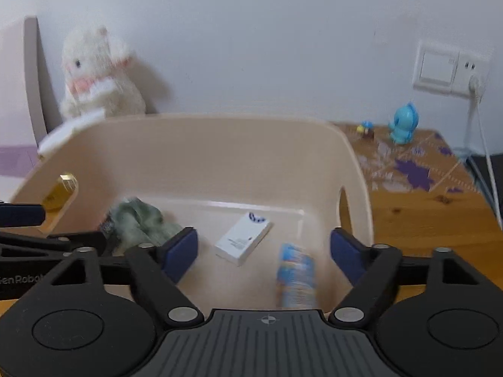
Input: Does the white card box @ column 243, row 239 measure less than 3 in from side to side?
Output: yes
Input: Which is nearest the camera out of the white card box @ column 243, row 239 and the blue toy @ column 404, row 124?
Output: The white card box is closest.
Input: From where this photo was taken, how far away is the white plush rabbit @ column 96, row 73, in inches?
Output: About 15.3 in from the camera.
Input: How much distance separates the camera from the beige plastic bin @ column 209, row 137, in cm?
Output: That's 29.6 cm.
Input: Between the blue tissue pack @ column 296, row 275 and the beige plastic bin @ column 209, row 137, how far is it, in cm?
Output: Straight line: 16.6 cm.
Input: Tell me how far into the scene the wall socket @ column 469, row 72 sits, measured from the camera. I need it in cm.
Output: Roughly 43.8 cm.
